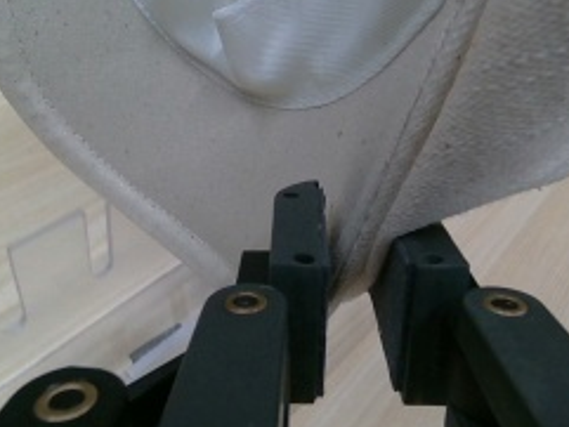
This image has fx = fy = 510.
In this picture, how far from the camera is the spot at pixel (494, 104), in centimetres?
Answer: 7.4 cm.
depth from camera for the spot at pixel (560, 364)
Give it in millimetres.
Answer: 61 mm.
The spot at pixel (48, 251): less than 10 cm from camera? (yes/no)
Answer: No.
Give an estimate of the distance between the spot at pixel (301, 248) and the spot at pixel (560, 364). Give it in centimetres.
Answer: 4.3 cm.
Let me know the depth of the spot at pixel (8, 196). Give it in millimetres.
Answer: 282 mm.
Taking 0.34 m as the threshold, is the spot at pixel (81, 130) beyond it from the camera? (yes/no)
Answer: No.
